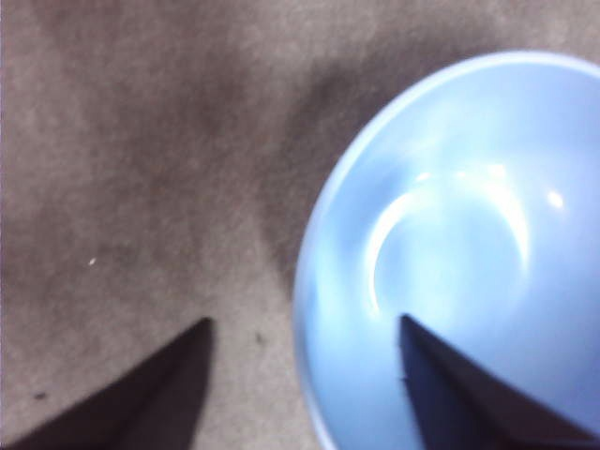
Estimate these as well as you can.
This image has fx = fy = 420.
Input: How far are the surface at column 450, row 368 and the bowl near column 469, row 235 from each other? Answer in cm. Format: JSON
Output: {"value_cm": 8.3}
Input: How far are the surface at column 213, row 198 and the surface at column 179, row 117 from each other? Answer in cm. Format: JSON
Output: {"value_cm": 3.0}
Input: How far are the surface at column 562, row 397 and the surface at column 226, row 138 from each other? Answer in cm. Format: JSON
Output: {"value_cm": 15.0}
Input: How far are the surface at column 381, row 397 and the surface at column 78, row 15 from each other? Answer in cm. Format: JSON
Output: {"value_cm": 16.1}
